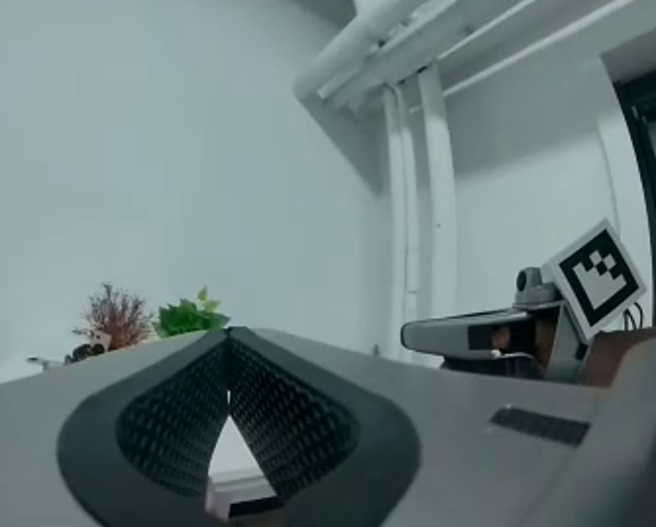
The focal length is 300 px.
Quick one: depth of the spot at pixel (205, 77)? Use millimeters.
The depth of the spot at pixel (205, 77) is 1006 mm.
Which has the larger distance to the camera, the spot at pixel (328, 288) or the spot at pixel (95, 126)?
Between the spot at pixel (328, 288) and the spot at pixel (95, 126), the greater distance from the camera belongs to the spot at pixel (328, 288).
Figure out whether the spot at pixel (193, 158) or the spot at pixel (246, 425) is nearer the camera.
Looking at the spot at pixel (246, 425) and the spot at pixel (193, 158), the camera sits closer to the spot at pixel (246, 425).
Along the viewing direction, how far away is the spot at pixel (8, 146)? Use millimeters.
The distance between the lens and the spot at pixel (8, 146) is 556 mm.
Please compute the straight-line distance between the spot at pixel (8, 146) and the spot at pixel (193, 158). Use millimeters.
As the crow flies, the spot at pixel (8, 146) to the spot at pixel (193, 158) is 697 mm.
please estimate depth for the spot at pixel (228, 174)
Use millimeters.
The photo places the spot at pixel (228, 174) at a depth of 1092 mm.
